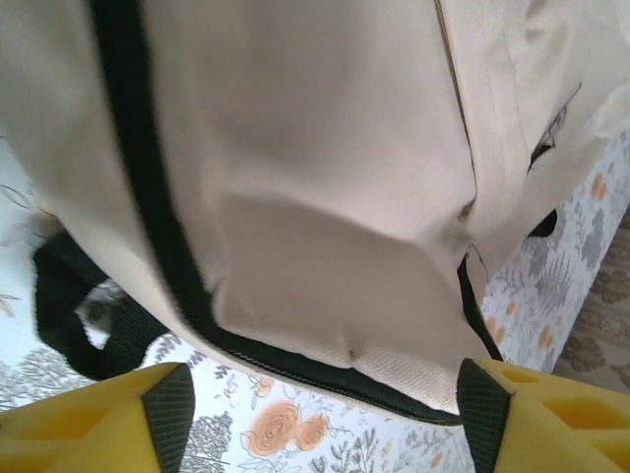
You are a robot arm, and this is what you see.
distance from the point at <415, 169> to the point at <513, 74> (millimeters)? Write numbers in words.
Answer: eighty-three millimetres
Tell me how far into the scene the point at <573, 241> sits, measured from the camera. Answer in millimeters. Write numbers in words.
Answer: five hundred sixty-one millimetres
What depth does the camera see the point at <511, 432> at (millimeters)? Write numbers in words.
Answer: sixty-nine millimetres
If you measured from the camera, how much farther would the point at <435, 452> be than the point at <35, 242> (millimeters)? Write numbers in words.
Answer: two hundred ninety-seven millimetres
